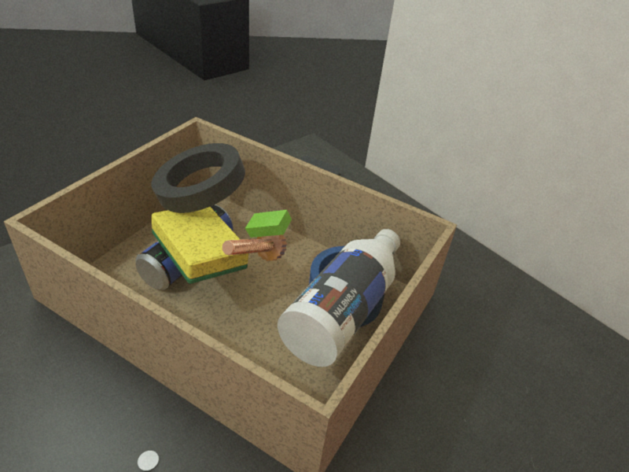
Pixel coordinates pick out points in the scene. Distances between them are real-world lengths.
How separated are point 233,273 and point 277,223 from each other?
12.9 centimetres

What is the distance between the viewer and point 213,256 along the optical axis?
1.858ft

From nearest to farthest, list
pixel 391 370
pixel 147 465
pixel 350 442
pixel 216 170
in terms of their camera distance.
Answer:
pixel 147 465, pixel 350 442, pixel 391 370, pixel 216 170

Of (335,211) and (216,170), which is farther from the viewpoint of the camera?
(216,170)

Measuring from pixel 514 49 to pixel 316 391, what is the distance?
613 millimetres

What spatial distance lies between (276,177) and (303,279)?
147 millimetres

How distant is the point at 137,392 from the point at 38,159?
71.73 inches

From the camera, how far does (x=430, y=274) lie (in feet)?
1.916

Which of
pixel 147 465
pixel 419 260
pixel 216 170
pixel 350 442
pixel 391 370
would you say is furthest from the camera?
pixel 216 170

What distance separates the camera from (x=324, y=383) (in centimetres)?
56.6

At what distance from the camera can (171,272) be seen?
2.047ft

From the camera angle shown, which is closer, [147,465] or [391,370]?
[147,465]

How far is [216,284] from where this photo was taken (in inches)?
26.11

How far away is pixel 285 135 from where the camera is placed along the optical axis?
92.61 inches

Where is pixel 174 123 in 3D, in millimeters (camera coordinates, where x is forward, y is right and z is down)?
(2348, -637, -508)

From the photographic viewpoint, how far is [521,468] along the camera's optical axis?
51.5 cm

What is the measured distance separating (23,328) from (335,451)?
377 mm

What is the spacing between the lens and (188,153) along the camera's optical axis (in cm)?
68.1

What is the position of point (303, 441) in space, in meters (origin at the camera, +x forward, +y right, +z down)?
(0.451, -0.010, 0.179)

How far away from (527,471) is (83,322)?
1.617 ft

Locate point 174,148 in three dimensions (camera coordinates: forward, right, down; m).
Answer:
(0.722, -0.196, -0.122)

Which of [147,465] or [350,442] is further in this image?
[350,442]

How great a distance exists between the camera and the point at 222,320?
62.0cm
